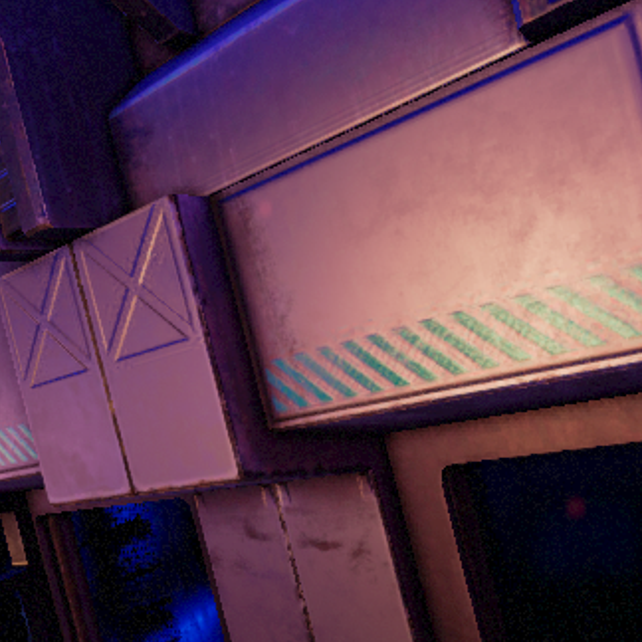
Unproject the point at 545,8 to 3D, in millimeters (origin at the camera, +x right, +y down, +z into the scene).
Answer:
(401, -550, 1092)

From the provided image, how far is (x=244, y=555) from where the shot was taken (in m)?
2.45

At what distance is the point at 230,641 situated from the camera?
2.73 metres

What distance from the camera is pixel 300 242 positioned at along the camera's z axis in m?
1.61

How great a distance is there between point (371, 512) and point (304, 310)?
0.83 m

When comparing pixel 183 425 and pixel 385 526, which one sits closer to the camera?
pixel 183 425

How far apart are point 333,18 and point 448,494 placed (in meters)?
1.46

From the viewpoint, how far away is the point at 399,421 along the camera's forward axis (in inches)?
69.5

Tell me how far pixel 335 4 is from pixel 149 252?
77 cm

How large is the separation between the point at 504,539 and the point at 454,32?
1.63 meters

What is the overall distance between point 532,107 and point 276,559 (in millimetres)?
1819

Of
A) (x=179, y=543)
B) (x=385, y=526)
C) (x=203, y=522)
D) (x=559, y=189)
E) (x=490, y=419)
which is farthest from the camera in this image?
(x=179, y=543)

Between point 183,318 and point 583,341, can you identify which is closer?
point 583,341

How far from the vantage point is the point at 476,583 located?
2.09m

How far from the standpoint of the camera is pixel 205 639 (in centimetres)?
311

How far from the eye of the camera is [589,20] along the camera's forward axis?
1154 mm

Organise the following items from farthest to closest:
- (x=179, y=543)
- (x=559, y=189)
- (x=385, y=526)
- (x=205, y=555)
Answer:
1. (x=179, y=543)
2. (x=205, y=555)
3. (x=385, y=526)
4. (x=559, y=189)

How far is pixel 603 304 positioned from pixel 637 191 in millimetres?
222

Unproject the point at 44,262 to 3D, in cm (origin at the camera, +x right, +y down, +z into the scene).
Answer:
(-81, -17, 201)

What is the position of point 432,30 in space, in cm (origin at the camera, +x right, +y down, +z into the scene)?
(24, -61, 133)

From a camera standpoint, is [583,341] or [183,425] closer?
[583,341]

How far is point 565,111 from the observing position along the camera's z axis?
120 cm

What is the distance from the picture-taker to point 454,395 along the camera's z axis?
1.40m
